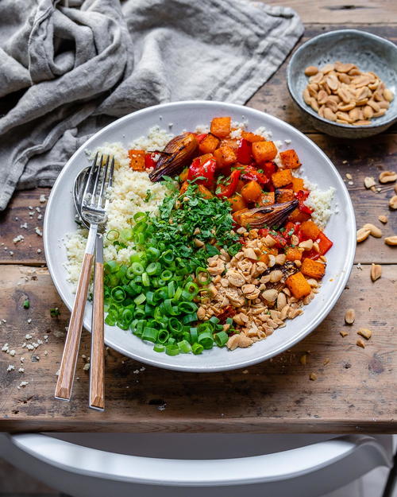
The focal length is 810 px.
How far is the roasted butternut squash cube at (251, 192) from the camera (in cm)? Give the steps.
Endpoints: (251, 180), (251, 202)
True span ≈ 2.0 cm
Span in the image = 202 - 180 = 22 px
Distance from the camera = focal length · true span / span in the image = 810 · 2.0 / 22 = 73.6 cm
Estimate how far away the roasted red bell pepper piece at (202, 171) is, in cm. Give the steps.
Endpoints: (208, 154), (208, 188)
True span ≈ 3.2 cm
Span in the image = 188 - 154 = 34 px
Distance from the camera = focal length · true span / span in the image = 810 · 3.2 / 34 = 76.2 cm
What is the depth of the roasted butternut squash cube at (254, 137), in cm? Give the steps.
Endpoints: (241, 132), (265, 140)
True span ≈ 2.3 cm
Span in the image = √((265 - 241)² + (140 - 132)²) = 25 px
Distance from the camera = focal length · true span / span in the image = 810 · 2.3 / 25 = 74.5 cm
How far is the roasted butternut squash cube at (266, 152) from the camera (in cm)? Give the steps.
Endpoints: (252, 152), (277, 152)
True span ≈ 2.4 cm
Span in the image = 277 - 252 = 25 px
Distance from the camera = focal length · true span / span in the image = 810 · 2.4 / 25 = 77.8 cm
